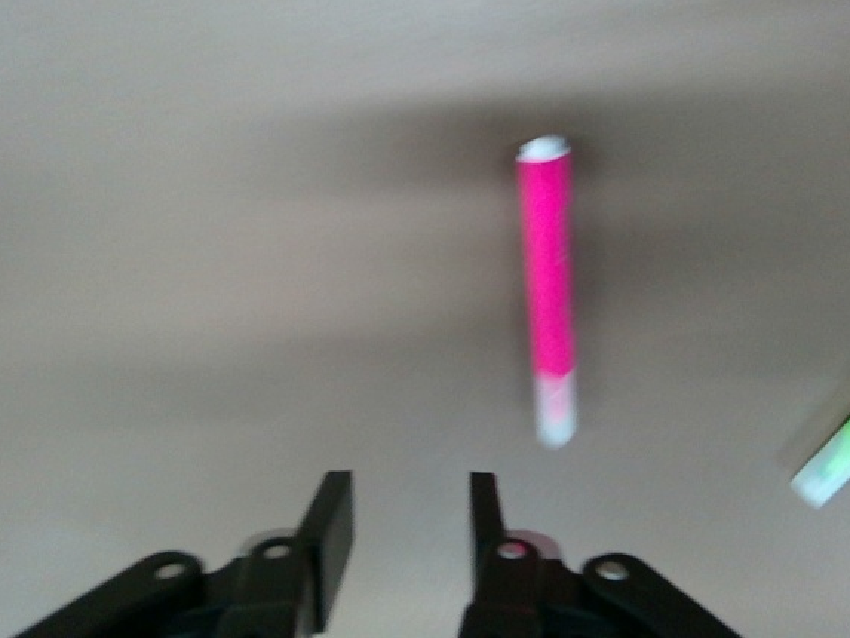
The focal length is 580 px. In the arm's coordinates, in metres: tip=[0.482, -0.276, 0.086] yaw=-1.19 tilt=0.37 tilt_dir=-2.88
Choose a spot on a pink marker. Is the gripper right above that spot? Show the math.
Pink marker: pixel (545, 159)
Spot straight below the gripper: (430, 338)
Offset right in the image ~ 0.043 m
Offset up in the image ~ 0.079 m
Image right, in the arm's axes = (cos(yaw), sin(yaw)) = (cos(-1.19), sin(-1.19)) = (0.372, -0.928)
Image up, in the arm's axes = (-sin(yaw), cos(yaw)) = (0.928, 0.372)
Move = offset right * image right + offset up * image up = 0.043 * (0.372, -0.928) + 0.079 * (0.928, 0.372) = (0.089, -0.011) m
New position = tip + move = (0.482, -0.276) + (0.089, -0.011) = (0.571, -0.287) m
Length of the move = sqrt(0.089**2 + (-0.011)**2) = 0.090 m
Lined up (within 0.02 m)? 0.090 >= 0.02, so no
